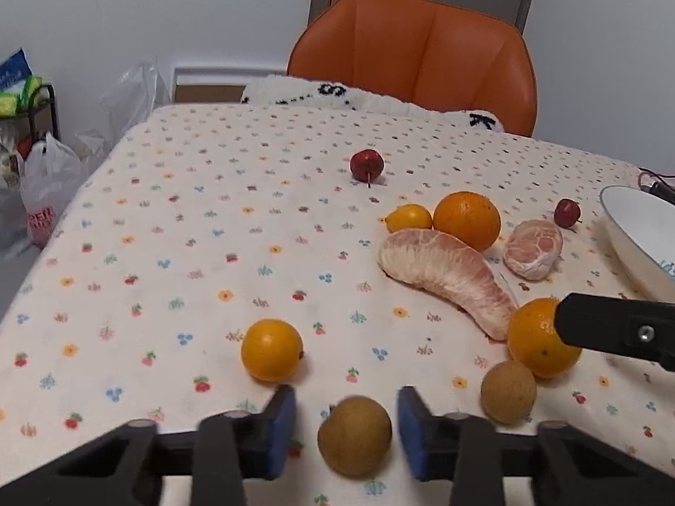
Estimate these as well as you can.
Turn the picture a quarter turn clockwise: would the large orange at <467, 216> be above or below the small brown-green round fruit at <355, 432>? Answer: below
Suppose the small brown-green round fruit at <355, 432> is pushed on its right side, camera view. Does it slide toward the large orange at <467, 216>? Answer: no
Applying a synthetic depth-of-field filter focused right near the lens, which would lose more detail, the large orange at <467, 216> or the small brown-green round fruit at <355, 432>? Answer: the large orange
